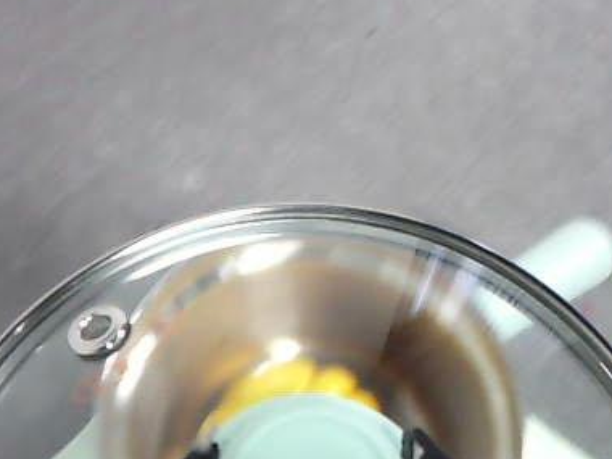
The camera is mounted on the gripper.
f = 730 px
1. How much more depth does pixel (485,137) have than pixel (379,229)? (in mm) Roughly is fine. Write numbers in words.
three hundred thirty-one millimetres
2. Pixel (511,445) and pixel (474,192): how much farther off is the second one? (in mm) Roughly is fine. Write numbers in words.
three hundred thirty-two millimetres
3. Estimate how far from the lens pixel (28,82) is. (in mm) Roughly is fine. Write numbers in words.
five hundred twenty-seven millimetres
